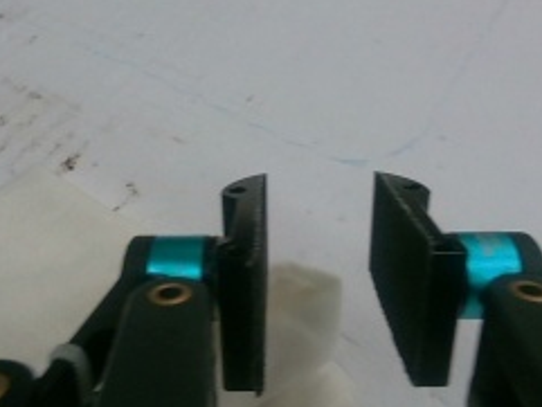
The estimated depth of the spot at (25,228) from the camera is 18 cm.
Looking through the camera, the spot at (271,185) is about 20 cm away.
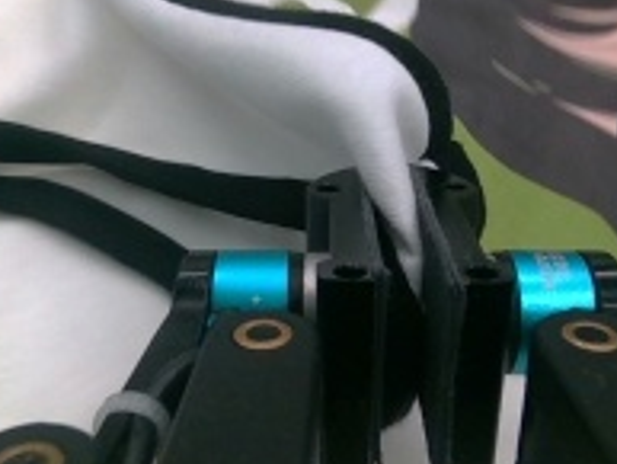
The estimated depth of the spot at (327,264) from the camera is 8 cm.
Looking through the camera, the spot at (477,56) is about 17 cm away.
